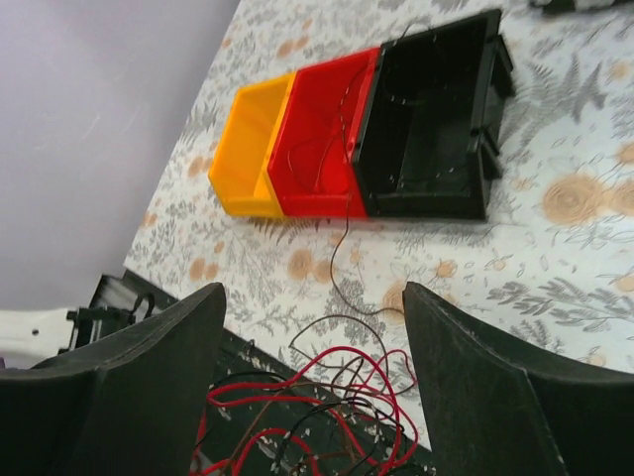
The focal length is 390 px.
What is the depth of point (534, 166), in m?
0.346
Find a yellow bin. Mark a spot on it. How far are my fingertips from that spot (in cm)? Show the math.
Where the fingertips would meet: at (313, 292), depth ≈ 14.9 cm
Yellow bin: at (239, 178), depth ≈ 56.2 cm
Forward = object depth − fingertip depth = 56.2 − 14.9 = 41.3 cm
Right of the fingertips ≈ -11.1 cm
Down from the fingertips ≈ -11.2 cm
Distance = √(forward² + right² + down²) = √(41.3² + (-11.1)² + (-11.2)²) = 44.2 cm
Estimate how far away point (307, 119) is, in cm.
48.8
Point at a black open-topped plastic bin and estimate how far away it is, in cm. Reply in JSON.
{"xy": [426, 153], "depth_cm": 41.5}
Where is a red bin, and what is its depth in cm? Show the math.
Position in the image: (311, 174)
Edges: (314, 216), (327, 62)
Span in the image = √((327 − 314)² + (216 − 62)²) = 155 px
True span ≈ 17.9 cm
Distance from the camera = focal length × true span ÷ span in the image = 390 × 17.9 ÷ 155 = 45.0 cm
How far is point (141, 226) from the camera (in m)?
0.787
